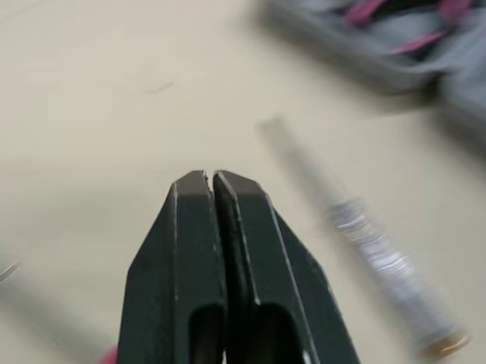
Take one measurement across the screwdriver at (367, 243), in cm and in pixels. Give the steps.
True span ≈ 13.6 cm
Edges: (274, 120), (451, 353)
Span in pixels = √((451 − 274)² + (353 − 120)²) = 293 px
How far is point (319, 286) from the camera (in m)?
0.063
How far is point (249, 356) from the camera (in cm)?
6.3
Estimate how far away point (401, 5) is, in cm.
25.2
